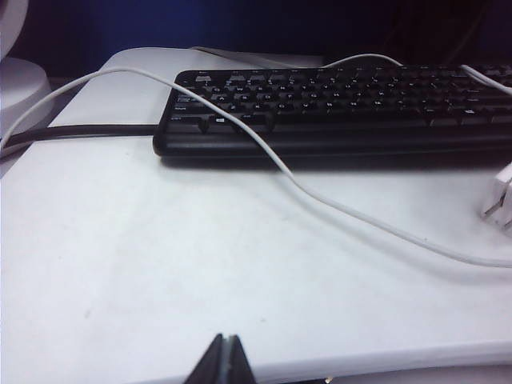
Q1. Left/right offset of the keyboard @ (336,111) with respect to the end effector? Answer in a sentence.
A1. For the fingers to line up with the keyboard @ (336,111), the hand should shift 61 mm to the right.

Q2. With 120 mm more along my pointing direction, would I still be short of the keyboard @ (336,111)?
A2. yep

